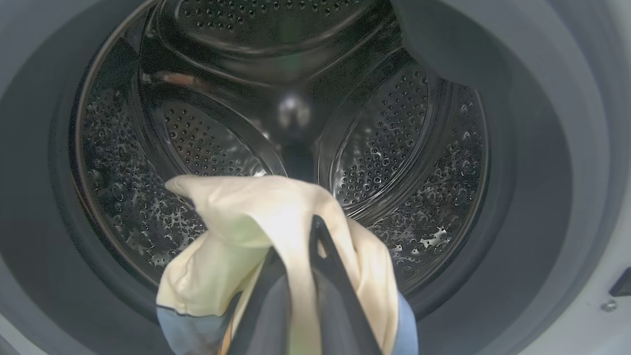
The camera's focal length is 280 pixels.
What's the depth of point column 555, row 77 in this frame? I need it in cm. About 9.6cm.
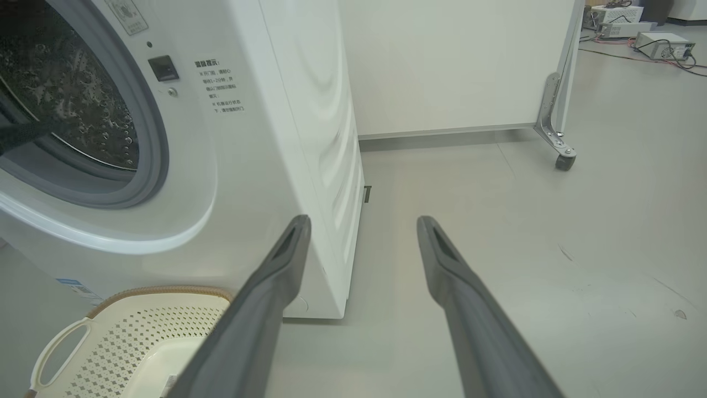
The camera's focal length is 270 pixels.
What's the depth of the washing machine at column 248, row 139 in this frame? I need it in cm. About 26.4cm.
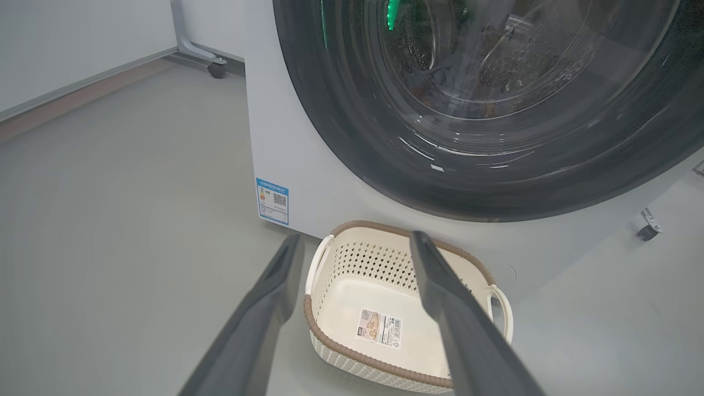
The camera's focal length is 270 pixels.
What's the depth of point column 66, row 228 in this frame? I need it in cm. About 42.2cm.
